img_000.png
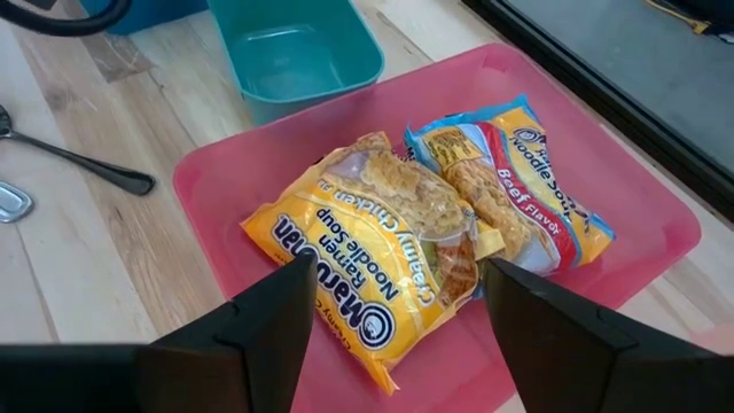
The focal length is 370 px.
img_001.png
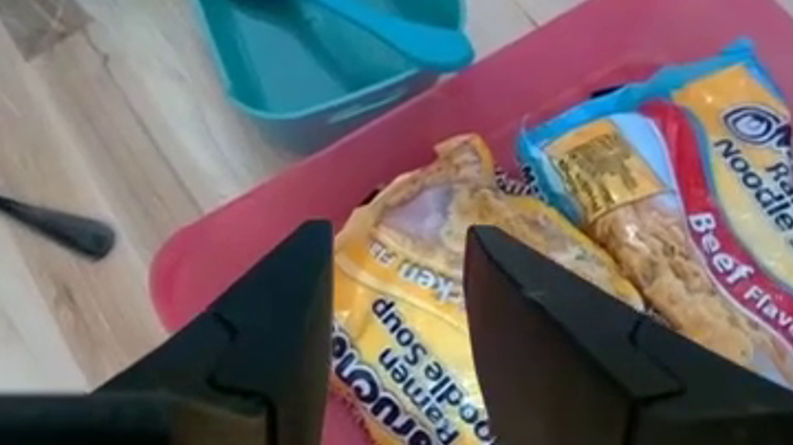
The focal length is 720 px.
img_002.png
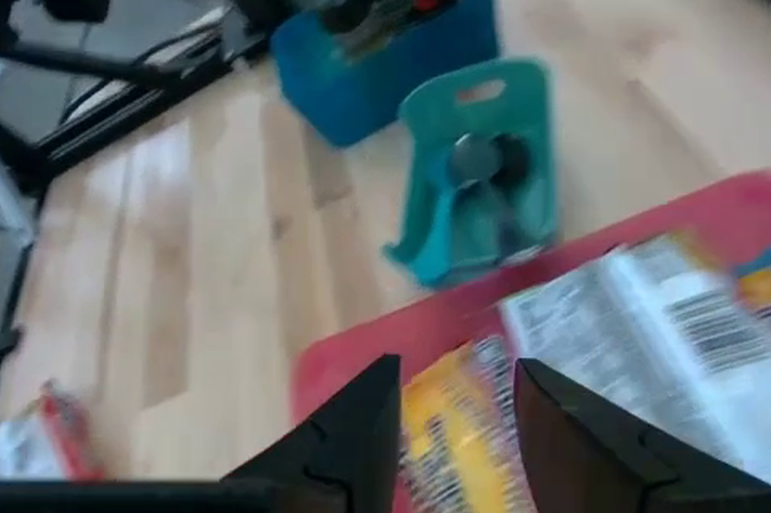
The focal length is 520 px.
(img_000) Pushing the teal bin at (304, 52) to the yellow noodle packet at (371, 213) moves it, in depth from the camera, closer
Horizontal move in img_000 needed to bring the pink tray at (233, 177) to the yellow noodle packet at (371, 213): right.
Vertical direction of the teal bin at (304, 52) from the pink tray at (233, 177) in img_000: up
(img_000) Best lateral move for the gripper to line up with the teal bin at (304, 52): left.
